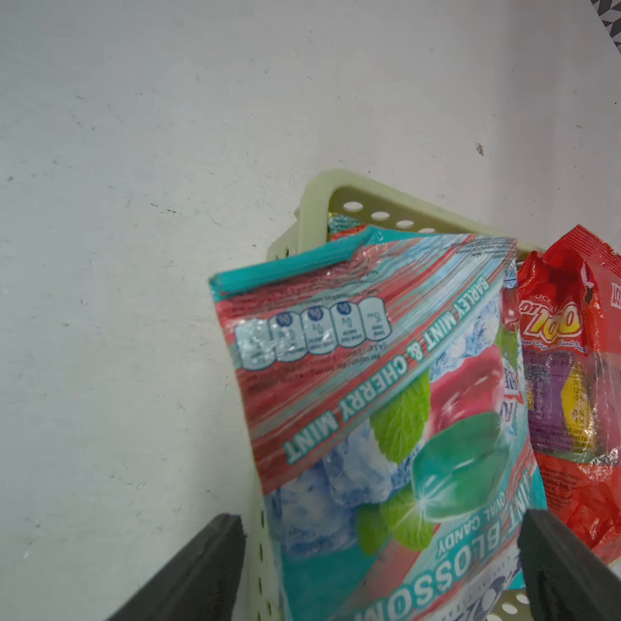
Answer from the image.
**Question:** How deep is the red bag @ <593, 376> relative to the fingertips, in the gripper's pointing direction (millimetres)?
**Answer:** 82 millimetres

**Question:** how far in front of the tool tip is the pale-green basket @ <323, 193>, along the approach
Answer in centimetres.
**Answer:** 7.3 centimetres

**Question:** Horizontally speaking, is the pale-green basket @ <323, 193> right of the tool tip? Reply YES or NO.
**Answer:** NO

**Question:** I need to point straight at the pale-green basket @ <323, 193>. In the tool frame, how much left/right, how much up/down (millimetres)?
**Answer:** 14 millimetres left and 71 millimetres up

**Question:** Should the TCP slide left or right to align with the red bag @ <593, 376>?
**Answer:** right

